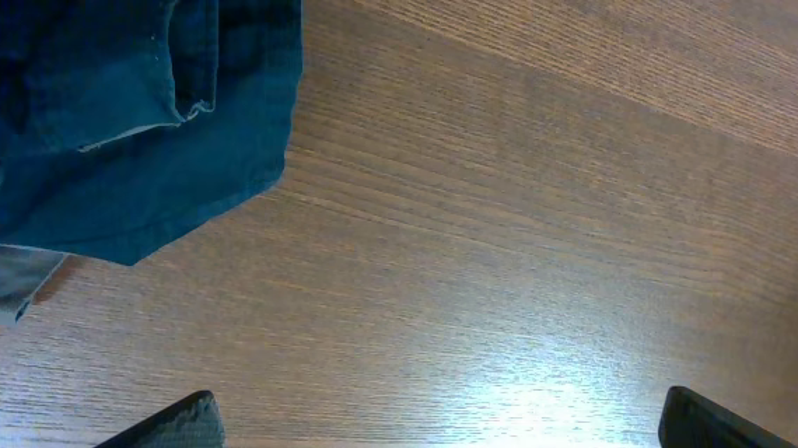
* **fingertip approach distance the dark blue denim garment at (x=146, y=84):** 5.3 centimetres
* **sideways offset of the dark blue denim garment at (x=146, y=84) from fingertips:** left: 7.7 centimetres
